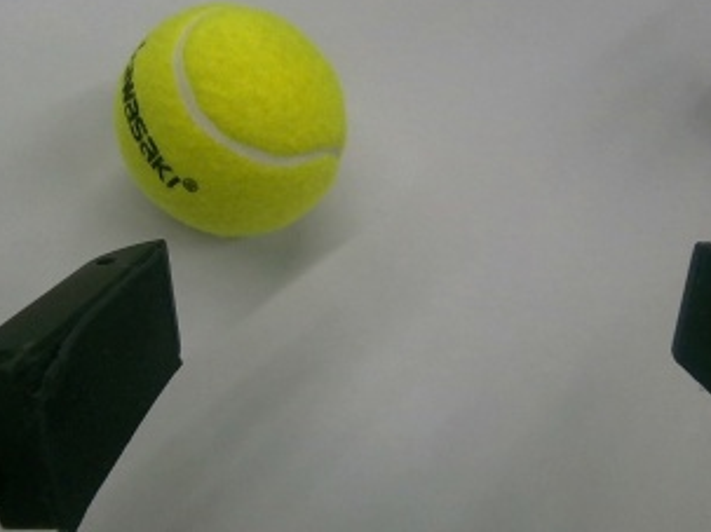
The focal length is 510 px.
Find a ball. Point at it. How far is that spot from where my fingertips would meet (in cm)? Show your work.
Where the fingertips would meet: pixel (416, 260), depth: about 11.2 cm
Ball: pixel (231, 116), depth: about 12.5 cm
Forward = object depth - fingertip depth = 12.5 - 11.2 = 1.3 cm
Right of the fingertips: about -4.4 cm
Down from the fingertips: about -3.5 cm
Total distance = sqrt(forward^2 + right^2 + down^2) = sqrt(1.3^2 + (-4.4)^2 + (-3.5)^2) = 5.8 cm
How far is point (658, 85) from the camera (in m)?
0.278
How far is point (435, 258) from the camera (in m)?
0.190
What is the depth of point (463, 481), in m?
0.156
